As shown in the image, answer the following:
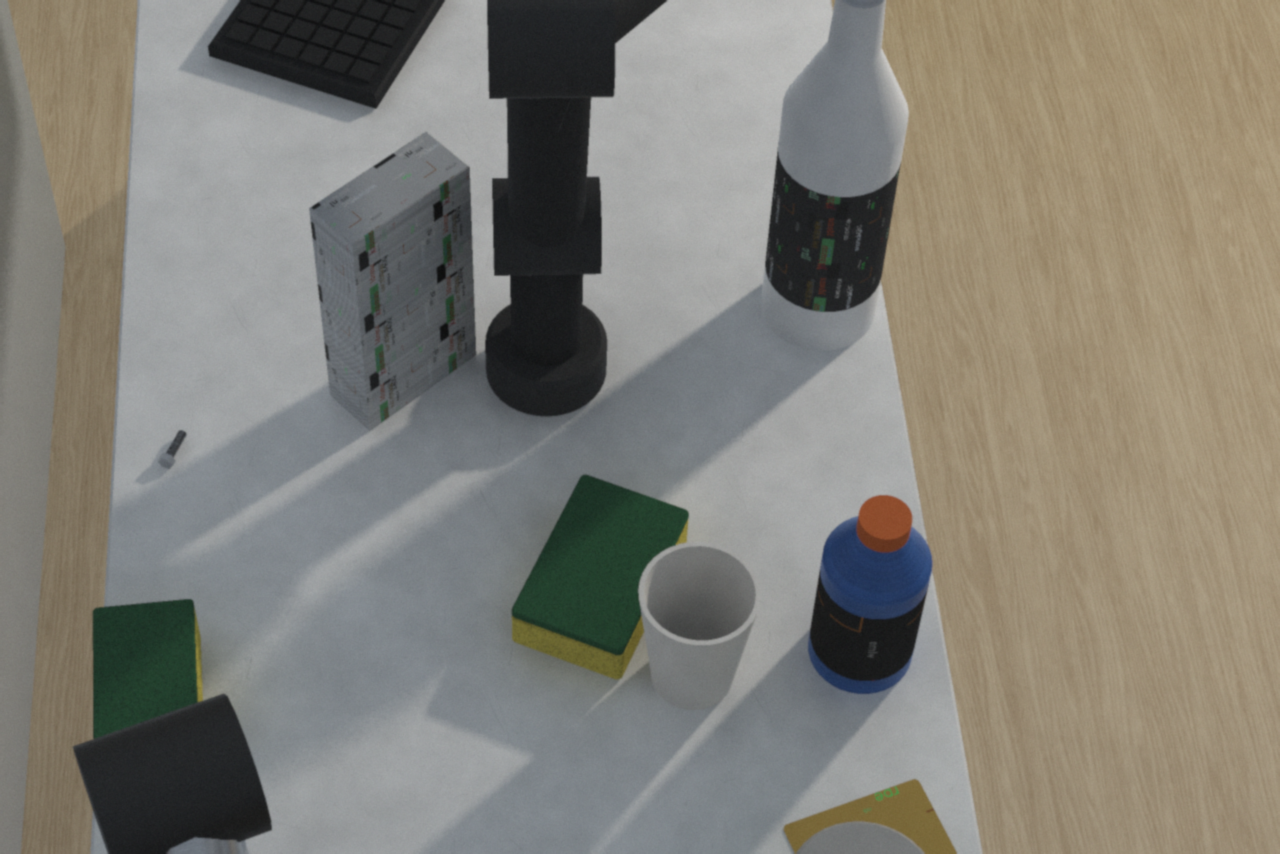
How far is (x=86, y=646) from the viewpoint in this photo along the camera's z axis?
2.526 metres

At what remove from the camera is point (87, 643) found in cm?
252.8

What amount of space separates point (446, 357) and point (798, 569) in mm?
264

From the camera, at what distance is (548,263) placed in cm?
148.3

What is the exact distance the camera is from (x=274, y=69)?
1.755 m

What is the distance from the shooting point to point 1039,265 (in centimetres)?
286.6

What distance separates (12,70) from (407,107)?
932 millimetres

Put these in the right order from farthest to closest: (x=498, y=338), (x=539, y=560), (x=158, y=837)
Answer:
(x=498, y=338) > (x=539, y=560) > (x=158, y=837)

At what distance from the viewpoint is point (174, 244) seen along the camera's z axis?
166.9 cm

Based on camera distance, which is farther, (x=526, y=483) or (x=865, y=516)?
(x=526, y=483)

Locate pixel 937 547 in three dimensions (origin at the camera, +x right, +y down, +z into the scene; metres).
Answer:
(0.312, 0.127, 2.630)

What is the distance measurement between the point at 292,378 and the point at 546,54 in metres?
0.419

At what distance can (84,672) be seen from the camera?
250.8 centimetres

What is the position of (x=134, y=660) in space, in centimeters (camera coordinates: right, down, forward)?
(-28.9, 13.3, 143.1)

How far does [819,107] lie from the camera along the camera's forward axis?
1.474 meters

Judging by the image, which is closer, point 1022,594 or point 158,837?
point 158,837

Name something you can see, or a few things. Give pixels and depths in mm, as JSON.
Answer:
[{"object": "sponge", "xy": [595, 576], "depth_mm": 1482}, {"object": "box", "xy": [396, 279], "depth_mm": 1494}]

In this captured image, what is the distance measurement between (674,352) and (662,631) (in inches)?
11.16
